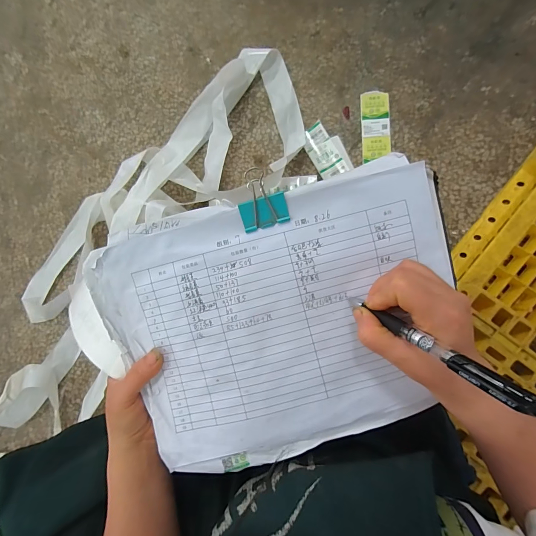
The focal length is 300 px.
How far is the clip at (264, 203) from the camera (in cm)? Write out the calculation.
Edge pixels: (251, 168), (269, 227)
Real size ≈ 5.4 cm
Apparent size = √((269 − 251)² + (227 − 168)²) = 62 px
Distance from the camera = focal length × real size ÷ apparent size = 300 × 5.4 ÷ 62 = 26.1 cm
